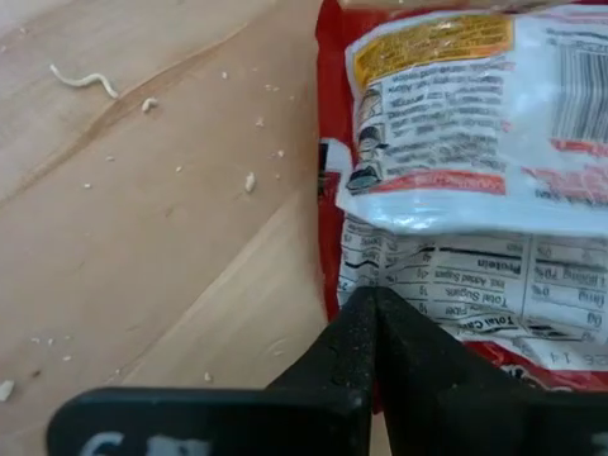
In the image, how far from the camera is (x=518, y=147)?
0.089 meters

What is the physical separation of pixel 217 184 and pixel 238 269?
0.021 meters

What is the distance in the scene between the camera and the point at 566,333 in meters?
0.087

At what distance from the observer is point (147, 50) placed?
0.337ft

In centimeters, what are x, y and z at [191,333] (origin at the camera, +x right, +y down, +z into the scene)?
(-2.3, 2.2, 8.7)

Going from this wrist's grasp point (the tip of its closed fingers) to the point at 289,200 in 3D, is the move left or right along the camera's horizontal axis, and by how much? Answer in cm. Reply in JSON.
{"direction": "left", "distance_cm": 2.1}

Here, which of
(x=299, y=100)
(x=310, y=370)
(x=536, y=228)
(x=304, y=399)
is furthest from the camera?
(x=299, y=100)

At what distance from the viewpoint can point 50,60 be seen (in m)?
0.097

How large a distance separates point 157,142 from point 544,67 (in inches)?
3.52

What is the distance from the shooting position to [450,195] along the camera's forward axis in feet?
0.293

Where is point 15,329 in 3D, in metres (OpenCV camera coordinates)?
(-0.054, 0.019, 0.080)

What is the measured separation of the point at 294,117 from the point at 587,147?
0.070 m

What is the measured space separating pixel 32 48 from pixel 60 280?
54 millimetres

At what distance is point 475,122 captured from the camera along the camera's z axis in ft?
0.299

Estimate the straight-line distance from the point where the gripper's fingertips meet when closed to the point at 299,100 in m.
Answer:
0.057

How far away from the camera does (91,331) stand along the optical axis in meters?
0.083

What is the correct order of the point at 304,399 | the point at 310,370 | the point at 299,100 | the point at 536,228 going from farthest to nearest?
the point at 299,100 → the point at 536,228 → the point at 310,370 → the point at 304,399

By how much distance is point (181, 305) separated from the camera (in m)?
0.088

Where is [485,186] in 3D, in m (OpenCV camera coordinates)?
(0.041, -0.009, 0.089)

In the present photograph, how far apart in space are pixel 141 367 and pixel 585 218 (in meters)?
0.098

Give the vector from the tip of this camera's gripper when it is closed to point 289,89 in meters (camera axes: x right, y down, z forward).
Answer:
(-0.021, -0.057, 0.002)

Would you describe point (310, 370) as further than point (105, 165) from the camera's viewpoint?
No

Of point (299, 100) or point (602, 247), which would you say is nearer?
point (602, 247)

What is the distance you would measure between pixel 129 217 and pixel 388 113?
0.207 ft

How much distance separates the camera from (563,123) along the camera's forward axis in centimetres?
8.8
